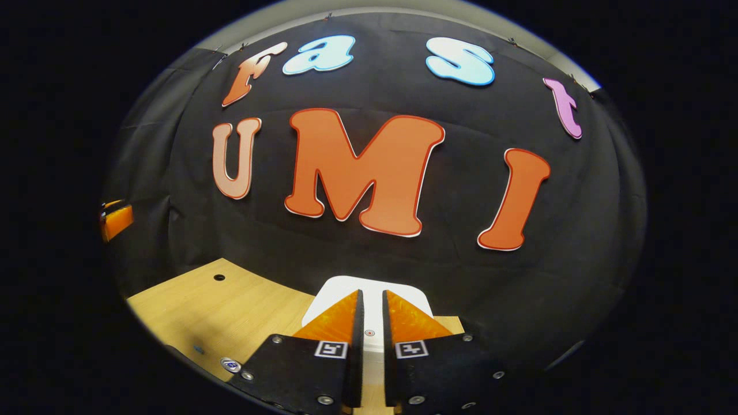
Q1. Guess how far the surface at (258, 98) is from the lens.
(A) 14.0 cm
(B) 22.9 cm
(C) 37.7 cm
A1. C

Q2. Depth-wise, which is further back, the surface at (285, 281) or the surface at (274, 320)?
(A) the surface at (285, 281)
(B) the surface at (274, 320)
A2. A

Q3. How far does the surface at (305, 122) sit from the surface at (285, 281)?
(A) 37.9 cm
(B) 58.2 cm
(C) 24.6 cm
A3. B

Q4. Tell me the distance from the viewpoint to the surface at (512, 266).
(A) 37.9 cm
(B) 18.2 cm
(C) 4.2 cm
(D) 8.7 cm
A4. A

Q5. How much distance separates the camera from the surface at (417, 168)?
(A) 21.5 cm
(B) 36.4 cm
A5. B

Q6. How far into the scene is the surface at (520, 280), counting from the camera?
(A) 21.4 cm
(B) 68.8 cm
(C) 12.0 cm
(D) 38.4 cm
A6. D

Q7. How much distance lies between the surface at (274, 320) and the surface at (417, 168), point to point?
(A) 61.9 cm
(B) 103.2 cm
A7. A

